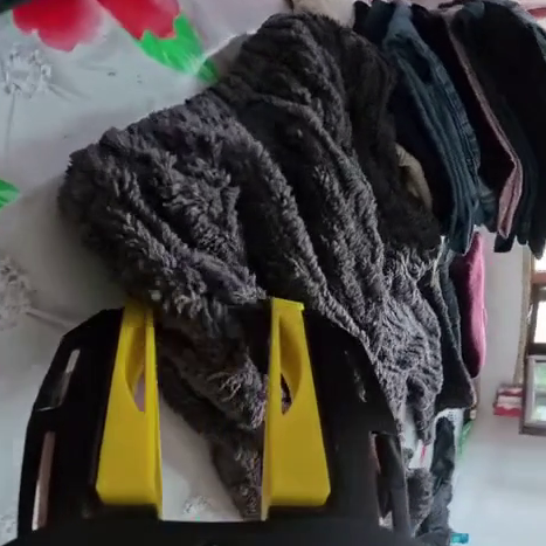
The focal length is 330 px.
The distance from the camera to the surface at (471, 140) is 40.6 cm.
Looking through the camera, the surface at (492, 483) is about 183.4 cm away.
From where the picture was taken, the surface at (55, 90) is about 14.1 cm away.
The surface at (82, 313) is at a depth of 14.7 cm.
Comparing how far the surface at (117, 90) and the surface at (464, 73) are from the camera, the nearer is the surface at (117, 90).
